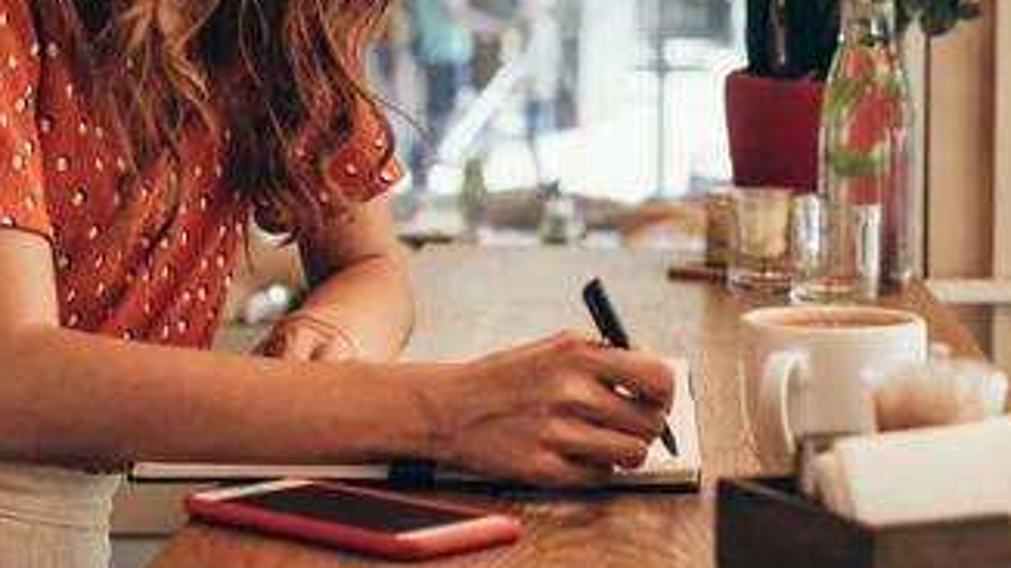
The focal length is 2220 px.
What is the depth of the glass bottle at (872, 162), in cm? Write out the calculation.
Edges: (883, 1), (883, 290)
Real size across the line of sight ≈ 27.2 cm
Size in pixels = 290 - 1 = 289 px
Depth = focal length · real size / size in pixels = 2220 · 27.2 / 289 = 208.9 cm
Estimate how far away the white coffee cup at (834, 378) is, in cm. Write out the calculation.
Edges: (740, 352), (929, 352)
Real size across the line of sight ≈ 10.2 cm
Size in pixels = 929 - 740 = 189 px
Depth = focal length · real size / size in pixels = 2220 · 10.2 / 189 = 119.8 cm
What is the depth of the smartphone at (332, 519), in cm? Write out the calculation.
Edges: (208, 491), (498, 547)
Real size across the line of sight ≈ 15.6 cm
Size in pixels = √((498 - 208)² + (547 - 491)²) = 295 px
Depth = focal length · real size / size in pixels = 2220 · 15.6 / 295 = 117.4 cm
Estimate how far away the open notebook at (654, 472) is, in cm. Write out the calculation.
Edges: (133, 468), (703, 468)
Real size across the line of sight ≈ 33.3 cm
Size in pixels = 703 - 133 = 570 px
Depth = focal length · real size / size in pixels = 2220 · 33.3 / 570 = 129.7 cm
